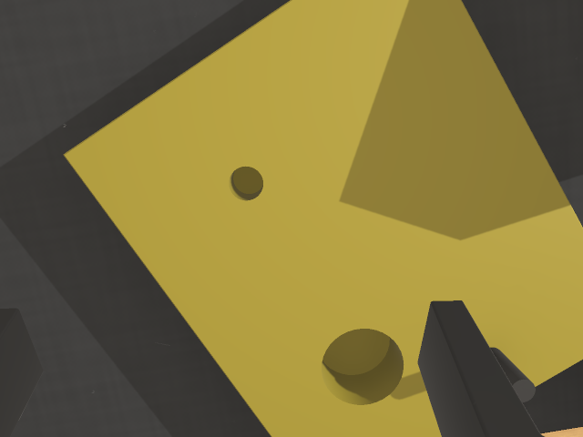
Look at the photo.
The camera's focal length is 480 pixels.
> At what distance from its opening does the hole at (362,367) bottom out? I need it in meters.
0.024
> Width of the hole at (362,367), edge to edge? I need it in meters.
0.033
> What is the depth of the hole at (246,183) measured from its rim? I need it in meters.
0.018
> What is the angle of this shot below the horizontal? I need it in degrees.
79
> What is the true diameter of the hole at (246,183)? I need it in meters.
0.013
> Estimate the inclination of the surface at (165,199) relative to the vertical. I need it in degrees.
90
